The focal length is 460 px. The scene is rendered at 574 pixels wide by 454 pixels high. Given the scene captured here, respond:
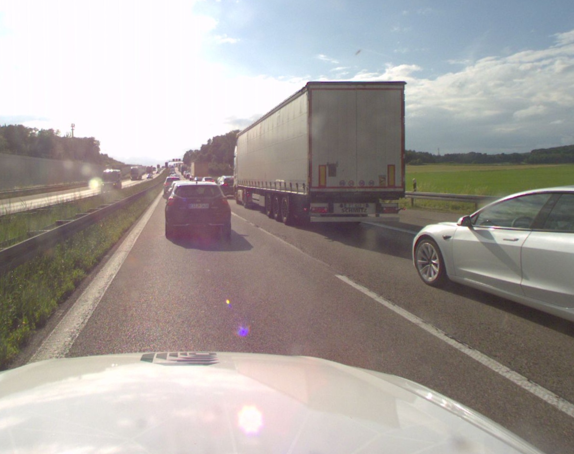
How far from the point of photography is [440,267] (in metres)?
7.05

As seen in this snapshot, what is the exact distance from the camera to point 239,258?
8.90 m

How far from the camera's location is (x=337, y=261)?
9.01 metres

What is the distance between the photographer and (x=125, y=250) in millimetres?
9555

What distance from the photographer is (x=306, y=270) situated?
26.3 feet

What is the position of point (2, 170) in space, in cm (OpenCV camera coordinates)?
(-4058, -757, 5879)

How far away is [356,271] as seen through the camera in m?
8.10

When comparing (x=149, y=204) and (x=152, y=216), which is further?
(x=149, y=204)

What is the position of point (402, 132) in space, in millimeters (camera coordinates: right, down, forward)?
(2864, -2488, 13103)

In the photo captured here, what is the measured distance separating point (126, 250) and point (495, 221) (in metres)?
6.72

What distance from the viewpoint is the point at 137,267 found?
7.82 metres

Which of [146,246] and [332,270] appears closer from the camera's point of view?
[332,270]

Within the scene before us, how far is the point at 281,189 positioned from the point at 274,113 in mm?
2849

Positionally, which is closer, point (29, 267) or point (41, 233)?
point (29, 267)

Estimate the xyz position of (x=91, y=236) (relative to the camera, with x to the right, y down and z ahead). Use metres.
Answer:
(-4.21, 0.25, 9.41)

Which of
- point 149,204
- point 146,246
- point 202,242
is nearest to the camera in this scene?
point 146,246

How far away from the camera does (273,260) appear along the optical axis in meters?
8.84

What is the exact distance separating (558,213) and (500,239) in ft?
2.06

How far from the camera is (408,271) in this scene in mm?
8191

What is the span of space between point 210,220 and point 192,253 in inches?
91.3

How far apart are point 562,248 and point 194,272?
15.1ft

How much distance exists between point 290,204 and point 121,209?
6.86 m

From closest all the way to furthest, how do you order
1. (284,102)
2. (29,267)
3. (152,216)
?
(29,267), (284,102), (152,216)
